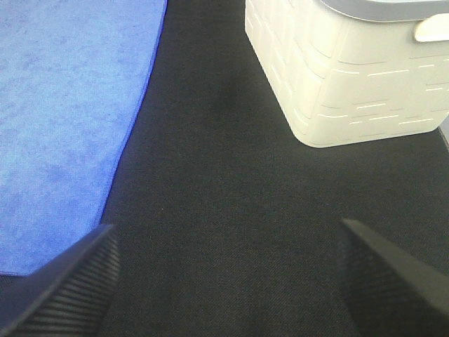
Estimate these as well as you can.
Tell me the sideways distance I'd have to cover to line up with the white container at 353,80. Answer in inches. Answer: right 5.5 in
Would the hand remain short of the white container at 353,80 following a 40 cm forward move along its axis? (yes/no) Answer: no
